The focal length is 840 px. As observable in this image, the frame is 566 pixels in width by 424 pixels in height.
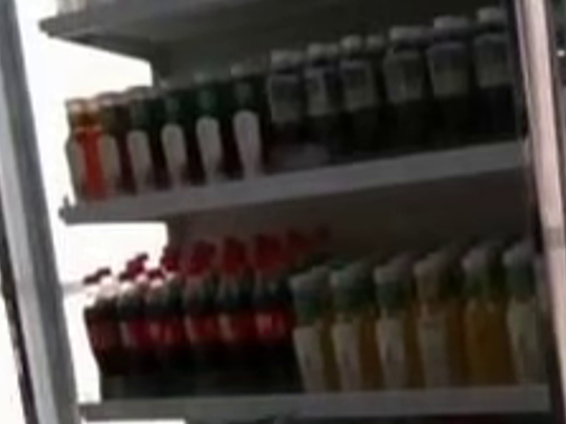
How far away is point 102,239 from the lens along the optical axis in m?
2.40

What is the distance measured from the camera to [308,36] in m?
1.68

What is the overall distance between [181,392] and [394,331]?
421 millimetres

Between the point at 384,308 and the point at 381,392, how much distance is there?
0.13 meters

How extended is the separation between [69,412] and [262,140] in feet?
4.51

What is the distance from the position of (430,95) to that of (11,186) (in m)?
0.78

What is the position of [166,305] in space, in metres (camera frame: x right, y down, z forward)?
(-0.194, 0.164, 1.519)

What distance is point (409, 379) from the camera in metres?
1.30

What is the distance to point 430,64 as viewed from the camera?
1288 mm

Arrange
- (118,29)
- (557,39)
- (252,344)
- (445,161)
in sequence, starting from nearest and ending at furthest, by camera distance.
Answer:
1. (557,39)
2. (445,161)
3. (252,344)
4. (118,29)

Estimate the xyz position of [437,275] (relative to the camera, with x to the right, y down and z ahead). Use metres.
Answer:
(0.241, 0.098, 1.283)

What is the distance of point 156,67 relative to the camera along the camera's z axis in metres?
1.93

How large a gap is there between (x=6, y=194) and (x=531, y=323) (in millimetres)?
946

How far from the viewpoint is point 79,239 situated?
2.46 meters

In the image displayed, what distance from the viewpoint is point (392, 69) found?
4.327ft

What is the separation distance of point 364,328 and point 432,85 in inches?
15.67

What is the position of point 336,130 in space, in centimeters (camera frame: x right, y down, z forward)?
(9.1, -13.1, 138.0)

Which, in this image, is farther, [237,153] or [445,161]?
[237,153]

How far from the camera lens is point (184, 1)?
152.6 centimetres

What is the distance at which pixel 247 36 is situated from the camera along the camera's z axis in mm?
1763

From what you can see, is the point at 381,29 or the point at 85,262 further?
the point at 85,262

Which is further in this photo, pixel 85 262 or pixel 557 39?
pixel 85 262

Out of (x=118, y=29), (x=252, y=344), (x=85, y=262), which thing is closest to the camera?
(x=252, y=344)
